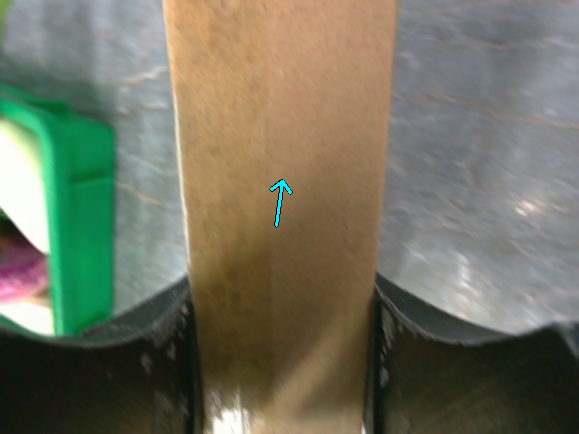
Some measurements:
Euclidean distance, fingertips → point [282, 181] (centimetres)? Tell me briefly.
Around 7.2 cm, I'd say.

